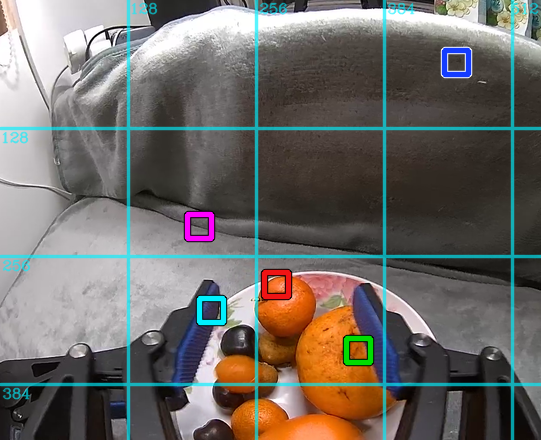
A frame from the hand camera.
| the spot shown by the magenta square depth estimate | 31.1 centimeters |
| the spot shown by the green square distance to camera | 12.0 centimeters |
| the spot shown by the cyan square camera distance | 10.4 centimeters |
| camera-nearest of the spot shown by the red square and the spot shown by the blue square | the spot shown by the blue square |
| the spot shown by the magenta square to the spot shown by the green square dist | 23.9 centimeters |
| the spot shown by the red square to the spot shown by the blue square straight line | 17.3 centimeters |
